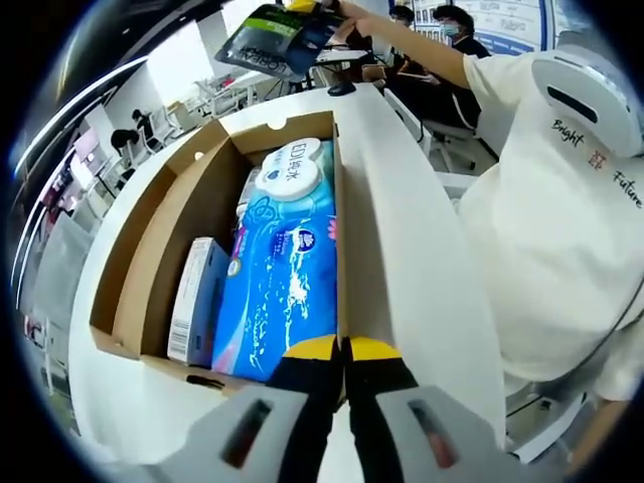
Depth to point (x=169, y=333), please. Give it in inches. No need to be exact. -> Looks like 5 inches.
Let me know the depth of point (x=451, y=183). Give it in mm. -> Its depth is about 372 millimetres.
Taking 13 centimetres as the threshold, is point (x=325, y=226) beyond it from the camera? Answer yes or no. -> Yes.
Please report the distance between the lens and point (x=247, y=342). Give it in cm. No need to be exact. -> 13 centimetres or so.
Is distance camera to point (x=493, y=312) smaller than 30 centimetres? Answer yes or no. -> Yes.
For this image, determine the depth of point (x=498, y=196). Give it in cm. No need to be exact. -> I'd estimate 20 centimetres.
